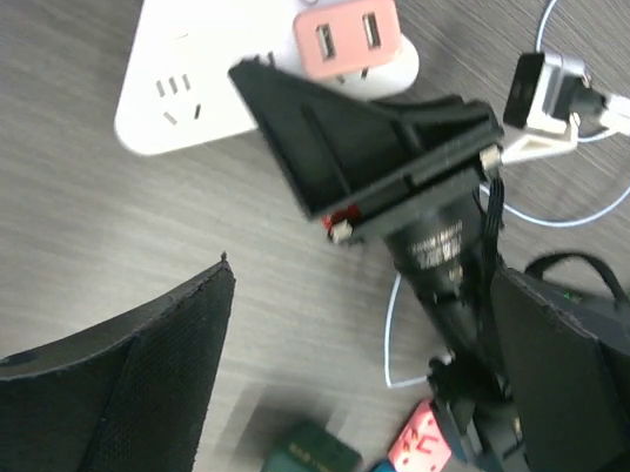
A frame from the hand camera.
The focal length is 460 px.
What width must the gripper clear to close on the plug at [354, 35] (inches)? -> 1.0 inches
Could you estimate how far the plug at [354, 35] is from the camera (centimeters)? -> 17.3 centimeters
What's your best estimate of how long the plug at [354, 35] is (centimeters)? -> 3.9 centimeters
